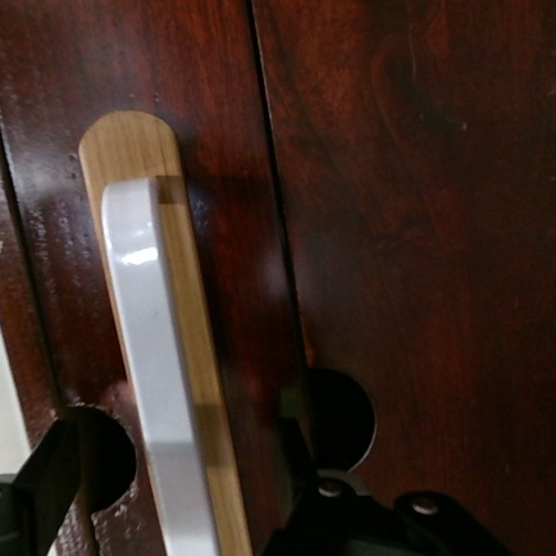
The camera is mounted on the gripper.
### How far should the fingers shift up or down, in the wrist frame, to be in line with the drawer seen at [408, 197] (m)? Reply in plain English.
0.071m up.

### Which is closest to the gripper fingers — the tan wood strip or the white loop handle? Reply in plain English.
Closest is the white loop handle.

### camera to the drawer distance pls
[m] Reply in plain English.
Approximately 0.150m.

